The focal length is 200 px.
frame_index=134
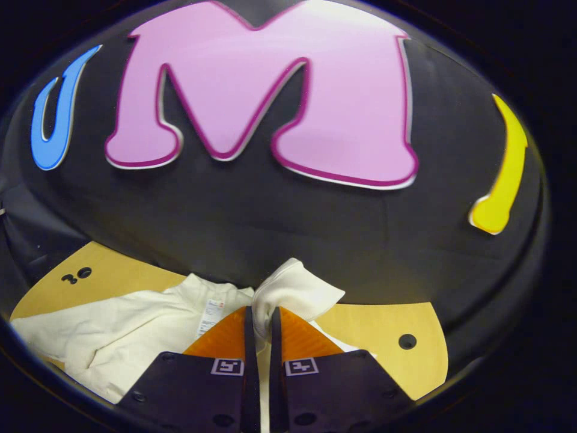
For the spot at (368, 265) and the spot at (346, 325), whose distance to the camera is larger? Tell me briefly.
The spot at (346, 325) is farther.
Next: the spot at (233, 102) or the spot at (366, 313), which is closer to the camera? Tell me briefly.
The closer one is the spot at (233, 102).
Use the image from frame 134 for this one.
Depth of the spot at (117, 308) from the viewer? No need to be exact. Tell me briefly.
About 223 mm.
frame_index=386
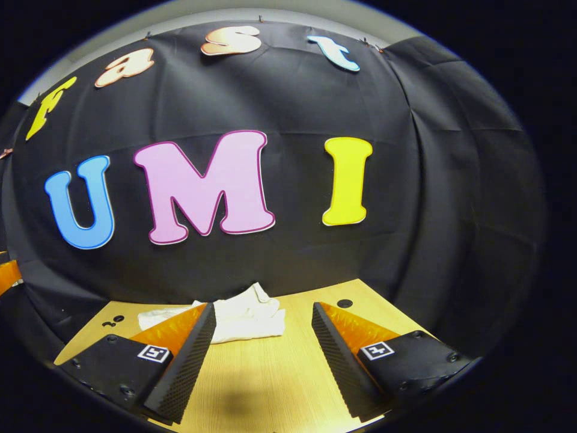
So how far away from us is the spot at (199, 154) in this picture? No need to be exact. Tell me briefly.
445 mm, roughly.
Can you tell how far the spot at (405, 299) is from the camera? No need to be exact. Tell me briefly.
Roughly 675 mm.
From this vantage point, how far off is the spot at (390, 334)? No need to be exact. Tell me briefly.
About 78 mm from the camera.
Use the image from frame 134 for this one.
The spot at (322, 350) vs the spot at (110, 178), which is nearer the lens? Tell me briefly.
The spot at (322, 350).
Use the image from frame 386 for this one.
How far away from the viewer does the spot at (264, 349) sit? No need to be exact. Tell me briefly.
Depth: 408 mm.
